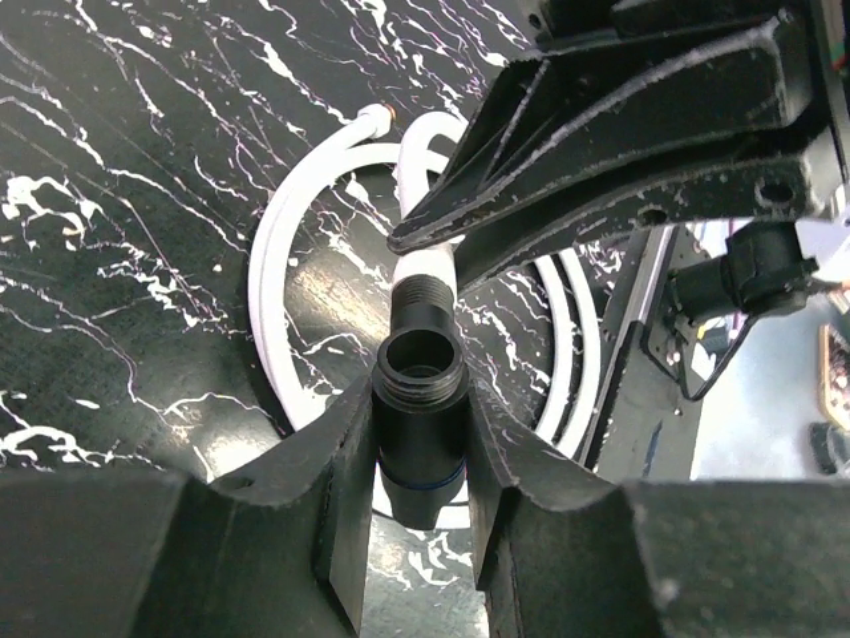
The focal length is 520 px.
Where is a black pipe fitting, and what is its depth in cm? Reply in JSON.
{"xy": [415, 448], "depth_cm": 12.5}
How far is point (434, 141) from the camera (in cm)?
39.3
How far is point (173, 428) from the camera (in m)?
0.279
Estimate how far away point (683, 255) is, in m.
0.596
